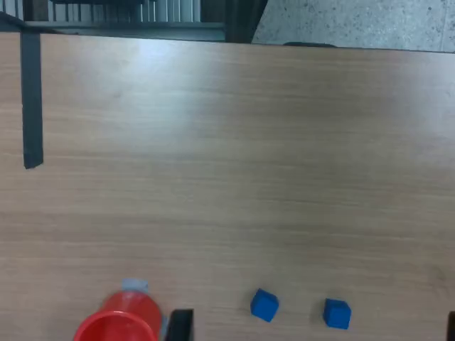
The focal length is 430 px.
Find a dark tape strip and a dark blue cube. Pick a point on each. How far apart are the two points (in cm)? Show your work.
Dark tape strip: at (30, 42), depth ≈ 50.0 cm
Dark blue cube: at (264, 303), depth ≈ 52.2 cm
Offset across the image ≈ 40.6 cm
Depth offset = 52.2 - 50.0 = 2.2 cm
Total distance = sqrt(offset across the image^2 + depth offset^2) = sqrt(40.6^2 + 2.2^2) = 40.7 cm
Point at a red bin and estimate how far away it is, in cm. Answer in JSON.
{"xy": [129, 316], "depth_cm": 47.6}
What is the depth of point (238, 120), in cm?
51.4
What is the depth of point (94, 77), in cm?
50.6
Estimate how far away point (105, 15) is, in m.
1.027
